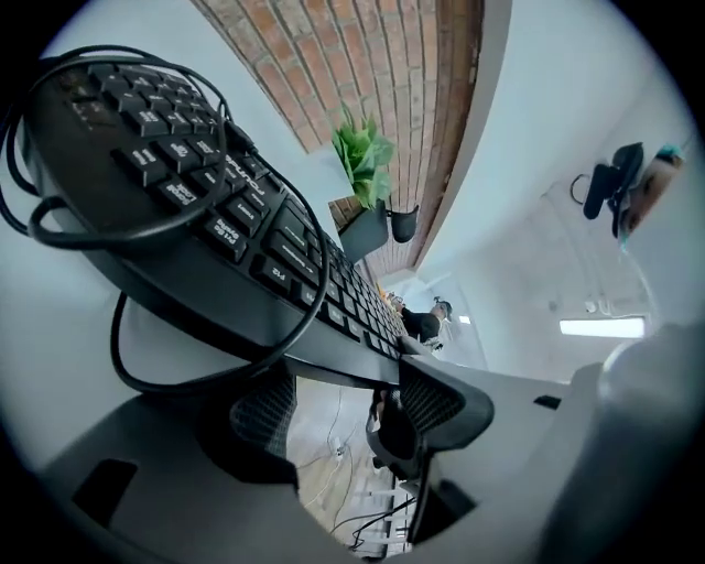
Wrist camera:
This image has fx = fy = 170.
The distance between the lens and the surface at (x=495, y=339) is 2.2 meters.
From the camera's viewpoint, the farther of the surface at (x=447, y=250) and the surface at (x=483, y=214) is the surface at (x=447, y=250).
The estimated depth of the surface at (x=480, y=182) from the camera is 0.7 meters.
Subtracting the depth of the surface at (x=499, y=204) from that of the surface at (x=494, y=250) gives 1.3 meters.
